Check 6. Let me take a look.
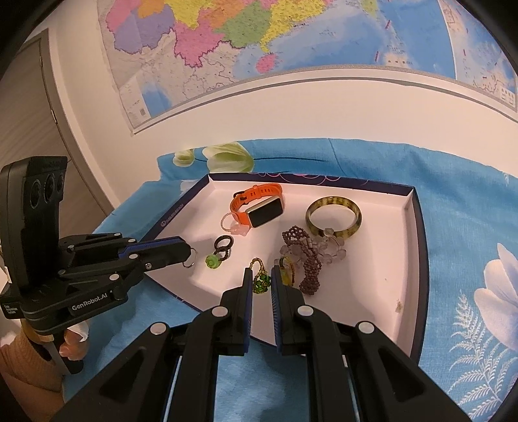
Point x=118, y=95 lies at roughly forty-one centimetres from the camera.
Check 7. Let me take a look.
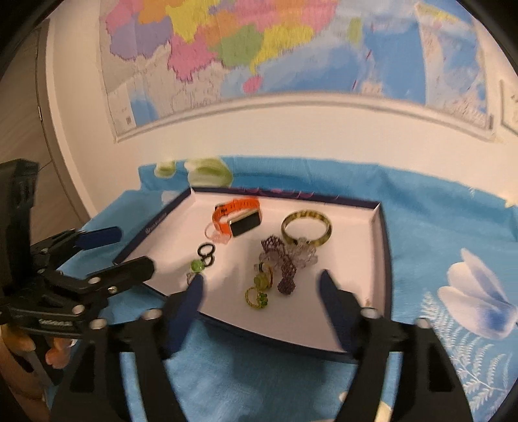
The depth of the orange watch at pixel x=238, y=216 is twenty-four centimetres.
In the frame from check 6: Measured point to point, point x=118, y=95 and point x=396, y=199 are seventy-four centimetres apart.
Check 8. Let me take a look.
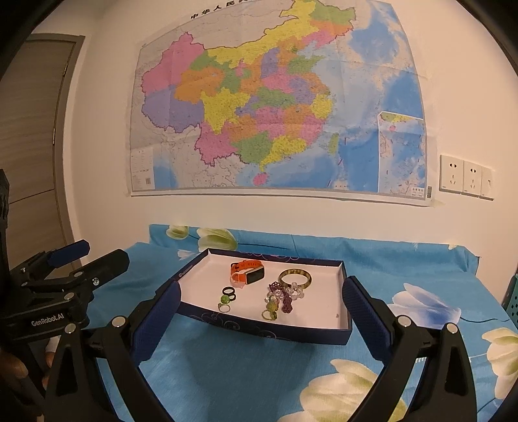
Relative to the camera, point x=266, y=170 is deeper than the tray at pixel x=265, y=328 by twenty-three centimetres.
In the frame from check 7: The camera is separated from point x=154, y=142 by forty-two centimetres.
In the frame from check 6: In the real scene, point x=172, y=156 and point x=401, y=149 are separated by forty-nine centimetres, point to point.
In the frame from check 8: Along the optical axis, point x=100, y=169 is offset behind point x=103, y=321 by forty-four centimetres.
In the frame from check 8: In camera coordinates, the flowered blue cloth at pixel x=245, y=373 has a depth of eighteen centimetres.
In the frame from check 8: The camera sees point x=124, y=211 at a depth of sixty-six centimetres.
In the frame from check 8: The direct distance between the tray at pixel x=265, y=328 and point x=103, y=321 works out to twenty-seven centimetres.
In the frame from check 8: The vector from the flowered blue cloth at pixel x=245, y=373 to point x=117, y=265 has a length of eighteen centimetres.
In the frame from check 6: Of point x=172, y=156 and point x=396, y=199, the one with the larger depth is point x=172, y=156.
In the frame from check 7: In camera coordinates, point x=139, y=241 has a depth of twenty-four centimetres.
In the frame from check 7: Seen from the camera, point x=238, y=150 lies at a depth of thirty-six centimetres.
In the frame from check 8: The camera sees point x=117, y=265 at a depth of twelve centimetres.
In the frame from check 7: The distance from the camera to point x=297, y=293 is eighteen centimetres.
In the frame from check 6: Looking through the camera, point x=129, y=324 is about seventeen centimetres away.
